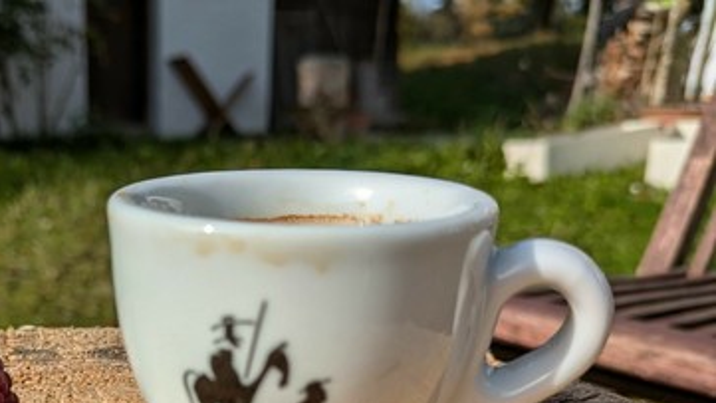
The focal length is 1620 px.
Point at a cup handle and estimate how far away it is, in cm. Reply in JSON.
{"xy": [540, 362], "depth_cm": 27.7}
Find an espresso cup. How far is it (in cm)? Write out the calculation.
Location: (330, 324)
Opposite edges: (123, 324), (607, 324)
Span in pixels = 607 - 123 = 484 px
Physical span ≈ 7.9 cm
Depth = focal length * physical span / span in pixels = 1620 * 7.9 / 484 = 26.4 cm
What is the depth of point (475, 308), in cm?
26.7
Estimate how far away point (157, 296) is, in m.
0.266
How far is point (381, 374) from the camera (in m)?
0.262
